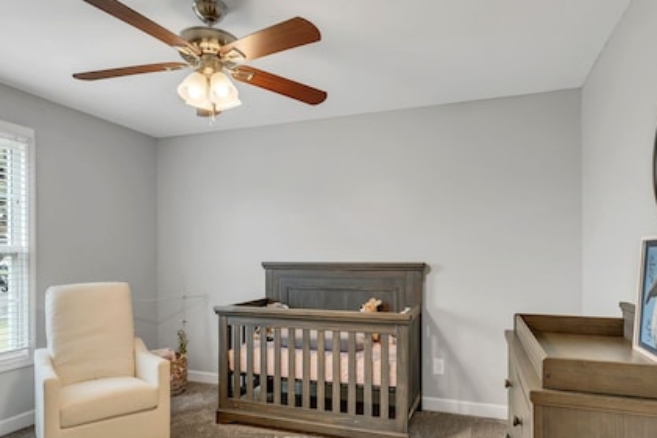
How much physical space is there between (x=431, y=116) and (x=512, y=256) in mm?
1261

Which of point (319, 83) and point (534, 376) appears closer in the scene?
point (534, 376)

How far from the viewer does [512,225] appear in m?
3.27

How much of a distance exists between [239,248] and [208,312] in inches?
28.4

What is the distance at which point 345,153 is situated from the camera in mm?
3803

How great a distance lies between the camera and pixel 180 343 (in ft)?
13.6

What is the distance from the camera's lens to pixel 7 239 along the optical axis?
3087mm

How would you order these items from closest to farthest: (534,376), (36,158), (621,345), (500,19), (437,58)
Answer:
(534,376)
(621,345)
(500,19)
(437,58)
(36,158)

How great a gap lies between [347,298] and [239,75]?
2071 millimetres

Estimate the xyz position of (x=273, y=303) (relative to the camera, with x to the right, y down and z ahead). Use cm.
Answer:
(-48, 75, 381)

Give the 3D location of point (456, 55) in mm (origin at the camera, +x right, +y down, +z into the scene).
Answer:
(754, -954, 2668)

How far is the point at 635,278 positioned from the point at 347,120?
2500mm

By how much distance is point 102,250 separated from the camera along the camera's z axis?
379 centimetres

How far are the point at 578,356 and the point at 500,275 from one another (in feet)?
6.51

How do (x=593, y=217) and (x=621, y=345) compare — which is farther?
(x=593, y=217)

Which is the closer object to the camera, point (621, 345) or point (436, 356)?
point (621, 345)

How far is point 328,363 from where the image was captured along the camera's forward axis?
2.99 metres

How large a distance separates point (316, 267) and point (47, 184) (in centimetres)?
218

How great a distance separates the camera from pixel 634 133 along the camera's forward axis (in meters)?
2.00

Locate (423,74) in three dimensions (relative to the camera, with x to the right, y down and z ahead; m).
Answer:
(0.62, -0.93, 2.94)

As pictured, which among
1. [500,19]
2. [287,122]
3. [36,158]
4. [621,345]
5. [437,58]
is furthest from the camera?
[287,122]

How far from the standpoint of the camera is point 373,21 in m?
2.28

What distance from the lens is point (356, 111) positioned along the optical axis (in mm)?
3696
